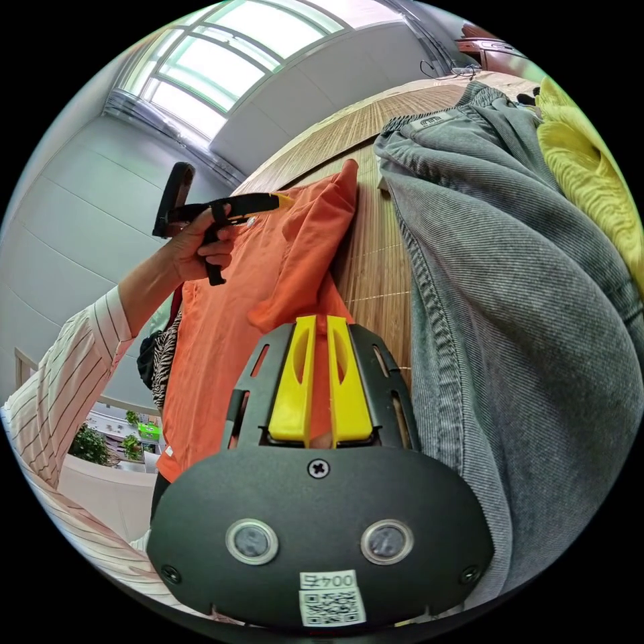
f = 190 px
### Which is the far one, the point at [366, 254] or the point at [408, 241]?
The point at [366, 254].

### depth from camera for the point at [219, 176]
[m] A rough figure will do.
1.55 metres.

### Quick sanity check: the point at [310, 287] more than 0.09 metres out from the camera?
Yes.

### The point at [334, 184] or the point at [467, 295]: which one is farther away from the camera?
The point at [334, 184].

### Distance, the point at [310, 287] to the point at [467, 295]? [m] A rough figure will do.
0.14 metres.

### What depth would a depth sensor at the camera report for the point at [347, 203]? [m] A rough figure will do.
0.20 metres.

